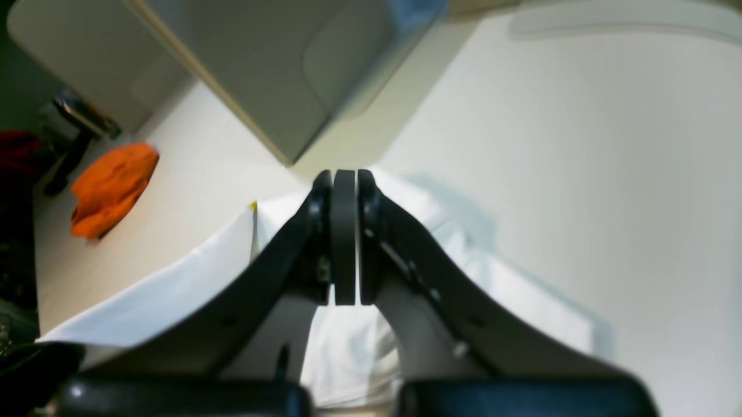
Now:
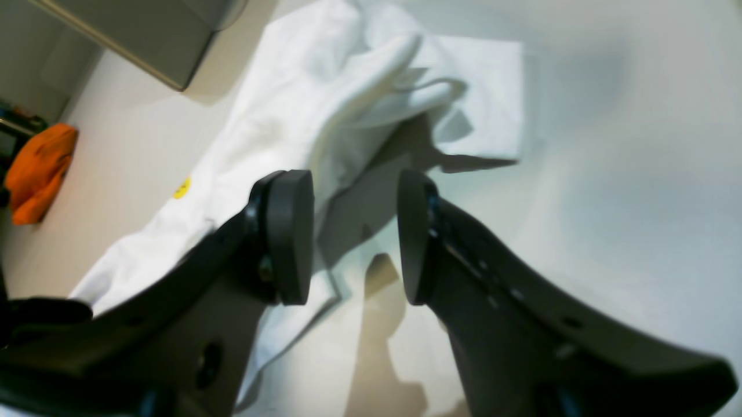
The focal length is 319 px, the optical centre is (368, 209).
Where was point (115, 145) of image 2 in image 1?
[201, 190]
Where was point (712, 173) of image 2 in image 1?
out of view
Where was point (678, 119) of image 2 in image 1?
out of view
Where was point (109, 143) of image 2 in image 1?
[195, 186]
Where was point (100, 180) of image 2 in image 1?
[179, 224]
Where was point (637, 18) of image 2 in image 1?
out of view
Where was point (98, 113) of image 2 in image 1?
[185, 147]
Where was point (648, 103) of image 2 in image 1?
out of view
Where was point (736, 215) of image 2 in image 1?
out of view
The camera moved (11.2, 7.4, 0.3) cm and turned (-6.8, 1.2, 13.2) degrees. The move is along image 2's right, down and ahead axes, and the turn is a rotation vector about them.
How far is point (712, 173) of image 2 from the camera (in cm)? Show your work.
Match in image 1: out of view, so can't triangulate
Estimated depth ≈ 12.6 cm
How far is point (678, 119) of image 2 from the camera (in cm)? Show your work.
Match in image 1: out of view, so can't triangulate
Estimated depth ≈ 13.7 cm
